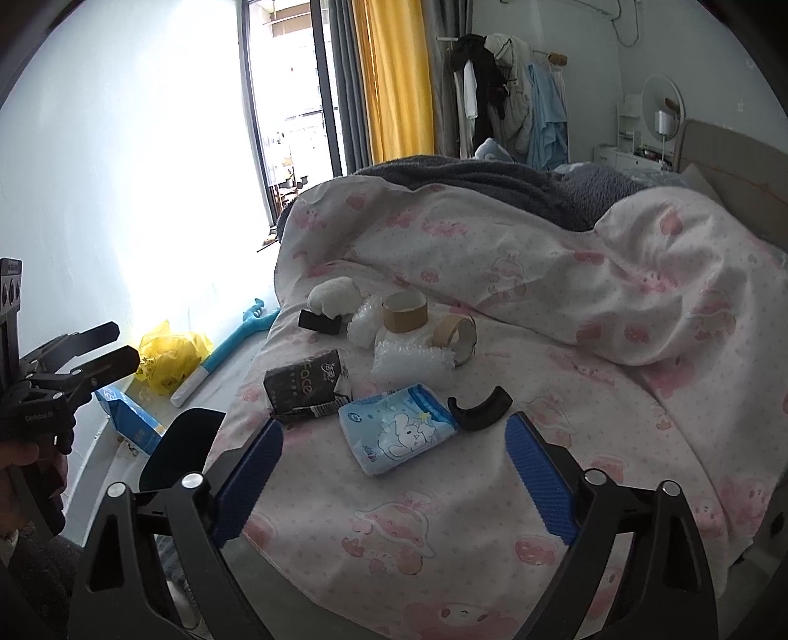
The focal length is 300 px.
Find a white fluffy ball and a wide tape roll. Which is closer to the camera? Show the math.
White fluffy ball: at (335, 295), depth ≈ 31.6 cm
Wide tape roll: at (405, 310), depth ≈ 27.3 cm
Compare the depths: 27.3 < 31.6
Closer: wide tape roll
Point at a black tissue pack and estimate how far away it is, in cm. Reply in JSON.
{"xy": [306, 389], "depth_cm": 24.2}
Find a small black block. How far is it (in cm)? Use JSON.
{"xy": [319, 321], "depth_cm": 33.4}
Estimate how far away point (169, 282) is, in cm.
109.7
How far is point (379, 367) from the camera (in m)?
0.242
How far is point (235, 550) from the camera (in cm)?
14.8
